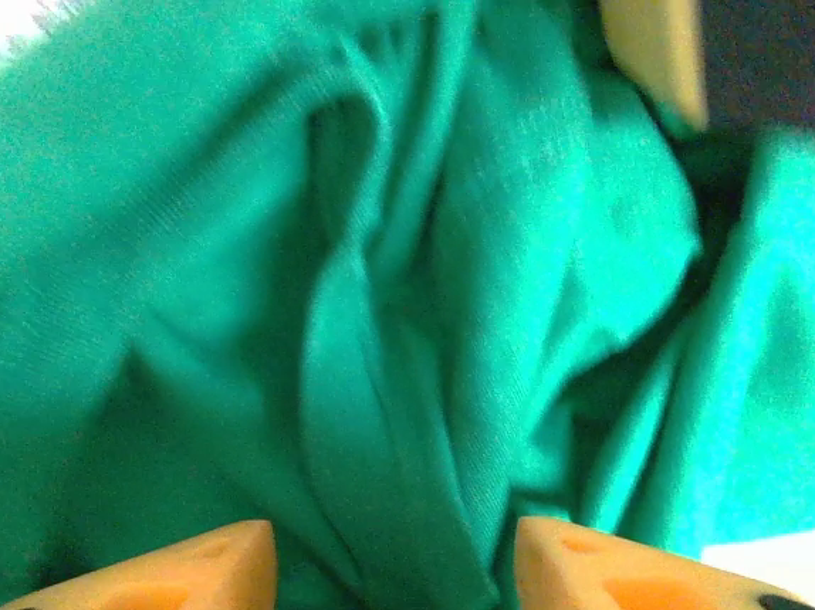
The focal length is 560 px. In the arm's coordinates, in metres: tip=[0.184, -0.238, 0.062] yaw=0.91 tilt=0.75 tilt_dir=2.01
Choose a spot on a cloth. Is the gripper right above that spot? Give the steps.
Cloth: pixel (375, 277)
Spot straight below the gripper: (349, 527)
Gap right in the picture ≈ 0.002 m
Gap up in the picture ≈ 0.051 m
Picture right, in the arm's axes = (cos(yaw), sin(yaw)) = (cos(0.91), sin(0.91)) = (0.614, 0.790)
Picture up, in the arm's axes = (-sin(yaw), cos(yaw)) = (-0.790, 0.614)
Move = gap right · picture right + gap up · picture up = 0.002 · (0.614, 0.790) + 0.051 · (-0.790, 0.614) = (-0.039, 0.033) m
Goal = tip + move = (0.184, -0.238) + (-0.039, 0.033) = (0.145, -0.205) m
Length of the move = √((-0.039)² + 0.033²) = 0.051 m
Lined up (within 0.02 m)? 0.051 ≥ 0.02, so no
